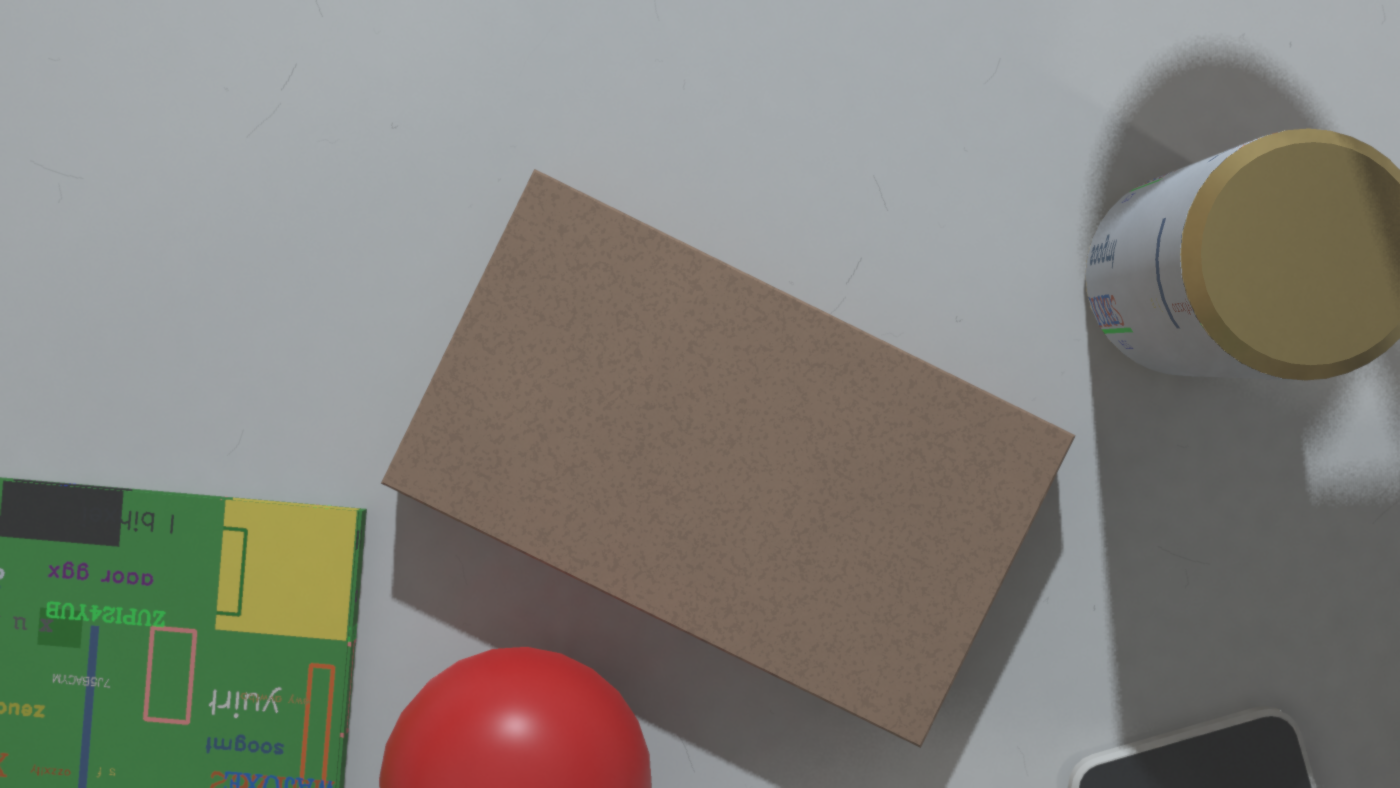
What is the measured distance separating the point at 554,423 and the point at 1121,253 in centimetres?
18.0

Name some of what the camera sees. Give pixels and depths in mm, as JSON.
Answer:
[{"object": "box", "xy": [727, 458], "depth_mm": 547}]

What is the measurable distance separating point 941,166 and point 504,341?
155mm

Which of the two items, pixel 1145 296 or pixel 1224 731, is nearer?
pixel 1145 296

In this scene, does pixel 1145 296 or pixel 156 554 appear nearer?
pixel 1145 296

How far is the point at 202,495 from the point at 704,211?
19.0 centimetres

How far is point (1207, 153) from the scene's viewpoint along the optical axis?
1.897 ft

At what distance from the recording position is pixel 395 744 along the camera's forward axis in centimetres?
52.7

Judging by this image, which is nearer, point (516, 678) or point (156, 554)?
point (516, 678)

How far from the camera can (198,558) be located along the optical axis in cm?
57.1

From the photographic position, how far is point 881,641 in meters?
0.549

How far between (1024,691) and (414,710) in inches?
7.90

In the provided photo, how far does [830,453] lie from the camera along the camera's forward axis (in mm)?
547

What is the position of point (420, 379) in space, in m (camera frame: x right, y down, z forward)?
(-0.092, -0.005, 0.580)

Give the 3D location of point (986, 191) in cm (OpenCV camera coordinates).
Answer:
(9.4, -6.7, 57.8)

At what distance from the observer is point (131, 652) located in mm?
571

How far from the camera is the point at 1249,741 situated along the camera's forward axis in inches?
22.61

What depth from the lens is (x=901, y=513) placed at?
54.8 centimetres
